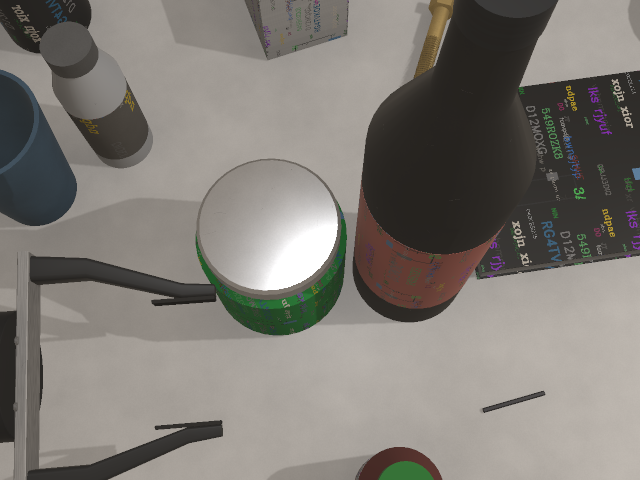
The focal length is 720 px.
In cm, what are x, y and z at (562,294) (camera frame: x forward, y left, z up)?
(48.9, -16.5, -3.7)

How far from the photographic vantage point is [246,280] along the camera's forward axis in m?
0.390

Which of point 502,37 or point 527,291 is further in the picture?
point 527,291

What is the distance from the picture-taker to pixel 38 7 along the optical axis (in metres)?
0.503

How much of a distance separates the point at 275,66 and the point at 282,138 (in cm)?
6.1

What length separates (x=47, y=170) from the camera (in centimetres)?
45.2

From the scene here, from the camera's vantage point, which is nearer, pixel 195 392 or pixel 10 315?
pixel 10 315

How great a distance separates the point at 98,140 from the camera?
482mm

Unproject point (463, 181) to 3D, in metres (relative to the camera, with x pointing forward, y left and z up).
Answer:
(0.288, -0.057, 0.023)

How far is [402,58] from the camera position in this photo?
0.551m

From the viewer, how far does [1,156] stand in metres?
0.501

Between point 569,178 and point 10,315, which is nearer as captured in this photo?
point 10,315

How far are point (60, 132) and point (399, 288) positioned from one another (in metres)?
0.288

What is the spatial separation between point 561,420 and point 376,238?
19.7cm

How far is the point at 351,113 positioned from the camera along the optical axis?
1.758 feet

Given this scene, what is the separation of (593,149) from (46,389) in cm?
40.6

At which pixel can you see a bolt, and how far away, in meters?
[434, 34], 0.539 meters

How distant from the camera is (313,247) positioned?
395 mm
